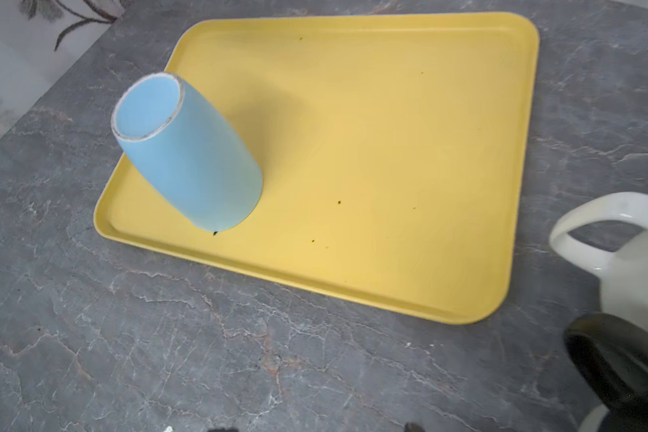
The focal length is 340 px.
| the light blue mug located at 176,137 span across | 7.1 cm. |
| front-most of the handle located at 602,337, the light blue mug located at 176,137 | The handle. |
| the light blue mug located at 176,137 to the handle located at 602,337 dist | 26.0 cm. |
